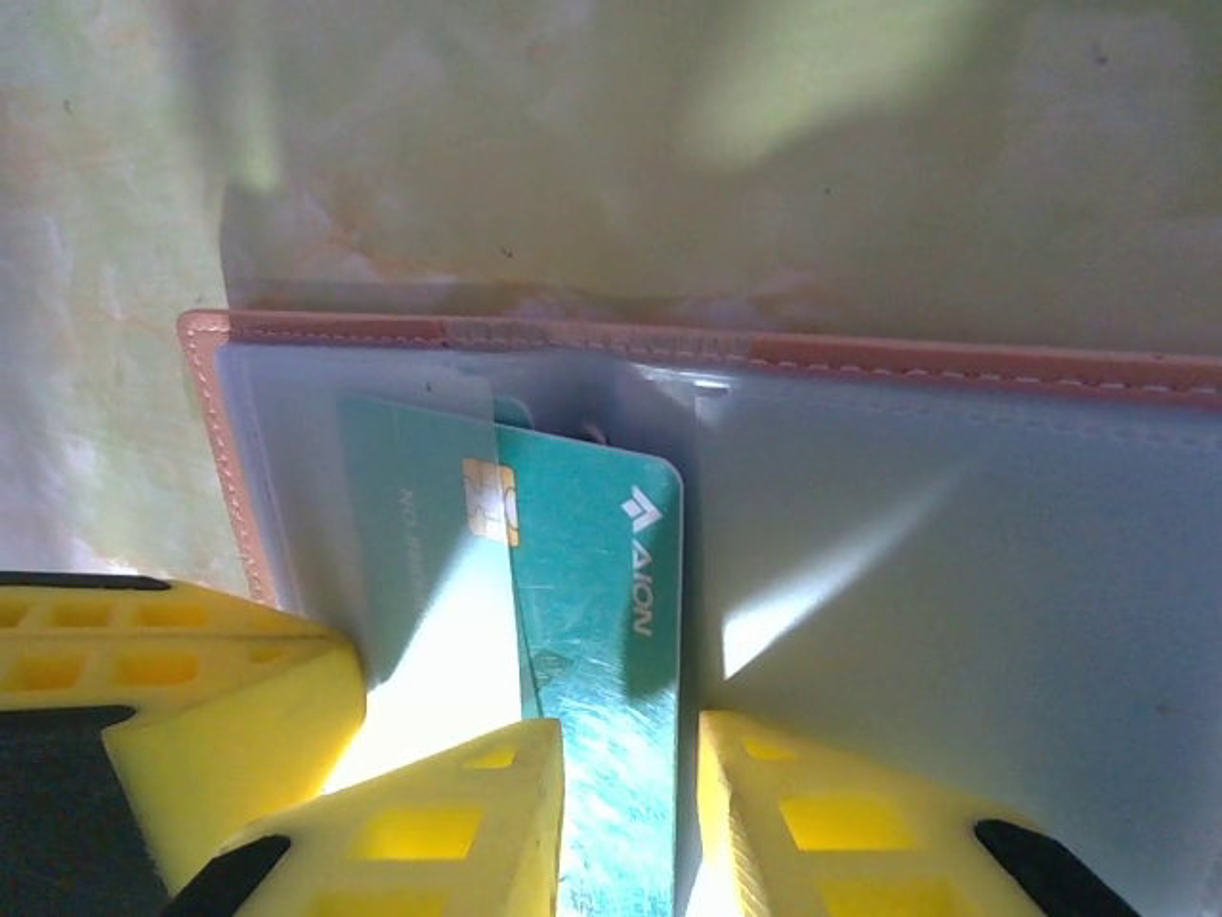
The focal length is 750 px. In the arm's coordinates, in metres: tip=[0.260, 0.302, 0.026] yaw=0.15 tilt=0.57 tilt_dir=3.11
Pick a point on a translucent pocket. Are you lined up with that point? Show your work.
Translucent pocket: pixel (409, 516)
Spot straight below the gripper: (640, 739)
Offset right in the picture: about -0.035 m
Offset up in the picture: about 0.024 m
Picture right, in the arm's axes = (cos(yaw), sin(yaw)) = (cos(0.15), sin(0.15)) = (0.989, 0.149)
Picture up, in the arm's axes = (-sin(yaw), cos(yaw)) = (-0.149, 0.989)
Move = offset right * picture right + offset up * picture up = -0.035 * (0.989, 0.149) + 0.024 * (-0.149, 0.989) = (-0.038, 0.019) m
Target = tip + move = (0.260, 0.302) + (-0.038, 0.019) = (0.222, 0.321) m
Distance to move = sqrt((-0.038)^2 + 0.019^2) = 0.042 m
Lined up (within 0.02 m)? 0.042 >= 0.02, so no
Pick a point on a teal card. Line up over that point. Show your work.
Teal card: pixel (604, 574)
Spot straight below the gripper: (640, 739)
Offset right in the picture: about -0.004 m
Offset up in the picture: about 0.023 m
Picture right, in the arm's axes = (cos(yaw), sin(yaw)) = (cos(0.15), sin(0.15)) = (0.989, 0.149)
Picture up, in the arm's axes = (-sin(yaw), cos(yaw)) = (-0.149, 0.989)
Move = offset right * picture right + offset up * picture up = -0.004 * (0.989, 0.149) + 0.023 * (-0.149, 0.989) = (-0.007, 0.022) m
Target = tip + move = (0.260, 0.302) + (-0.007, 0.022) = (0.253, 0.324) m
Distance to move = sqrt((-0.007)^2 + 0.022^2) = 0.023 m
Lined up before the move (within 0.02 m)? 0.023 >= 0.02, so no
